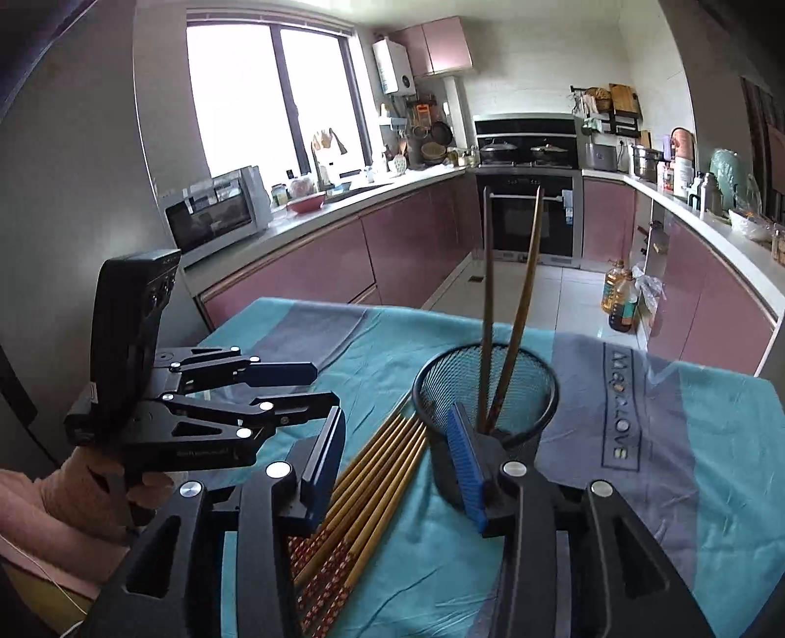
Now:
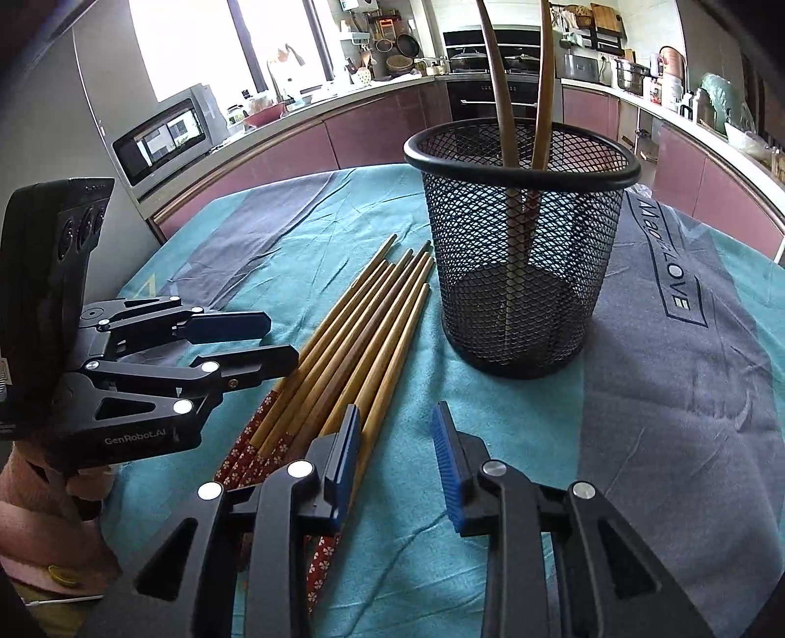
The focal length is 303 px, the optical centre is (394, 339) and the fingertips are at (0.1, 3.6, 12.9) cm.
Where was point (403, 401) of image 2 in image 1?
[400, 519]
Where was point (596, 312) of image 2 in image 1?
[538, 468]
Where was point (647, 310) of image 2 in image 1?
[584, 464]
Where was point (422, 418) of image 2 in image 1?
[410, 531]
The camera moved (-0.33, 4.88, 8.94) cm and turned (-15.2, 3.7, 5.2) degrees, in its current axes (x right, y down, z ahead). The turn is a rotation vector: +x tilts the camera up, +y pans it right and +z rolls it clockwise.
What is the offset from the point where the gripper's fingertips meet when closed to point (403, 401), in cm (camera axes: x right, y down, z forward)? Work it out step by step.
Same point in image 1: (400, 519)
Lens distortion: too large to triangulate
Depth ≈ 13.5 cm
Right of the camera = (x − centre x) × depth ÷ focal length = (403 − 394) × 13.5 ÷ 303 = 0.4 cm
Down from the camera = (y − centre y) × depth ÷ focal length = (401 − 339) × 13.5 ÷ 303 = 2.8 cm
Offset = (right, down, depth) − fingertips = (0.4, 2.8, 13.5) − (0.1, 3.6, 12.9) = (0.3, -0.8, 0.6) cm
Between the fingers? maybe
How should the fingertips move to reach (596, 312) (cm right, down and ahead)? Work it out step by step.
Same point in image 1: (538, 468)
Lens distortion: large, but it has little effect on this depth
Without the rotation = (538, 468) rotated by (15.2, -3.7, -5.2) degrees = (513, 368)
Disparity in x = 513 − 596 = -83 px
Pixels from centre = 513 − 394 = 119 px
Depth = (focal length × move right − pixels from centre × move ahead) ÷ disparity = (303 × (-0.33) − 119 × 8.94) ÷ (-83) = (-99.99 − 1063.86) ÷ (-83) = -1163.85 ÷ (-83) = 14.0 cm
Right of the camera ≈ 11.2 cm
Down from the camera ≈ -1.5 cm
Offset = (right, down, depth) − fingertips = (11.2, -1.5, 14.0) − (0.1, 3.6, 12.9) = (11.1, -5.1, 1.1) cm
Between the fingers? no
